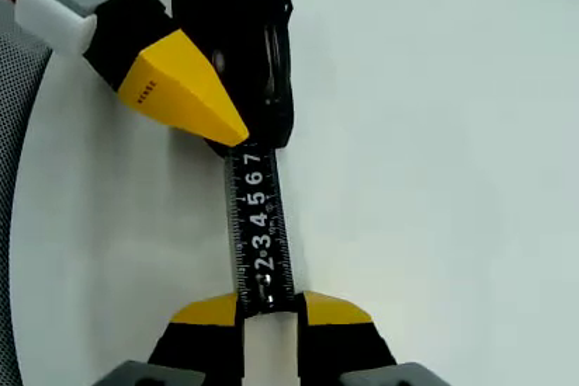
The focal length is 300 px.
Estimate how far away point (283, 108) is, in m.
0.122
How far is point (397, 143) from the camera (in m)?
0.152
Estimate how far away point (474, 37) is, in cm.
18.4
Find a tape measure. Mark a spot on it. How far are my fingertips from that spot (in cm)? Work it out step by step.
Where the fingertips would meet: pixel (283, 290), depth ~ 12.5 cm
Tape measure: pixel (264, 284), depth ~ 11.6 cm
Forward = object depth - fingertip depth = 11.6 - 12.5 = -0.9 cm
Right of the fingertips ~ -0.8 cm
Down from the fingertips ~ -0.8 cm
Straight-line distance = sqrt(forward**2 + right**2 + down**2) = sqrt((-0.9)**2 + (-0.8)**2 + (-0.8)**2) = 1.4 cm
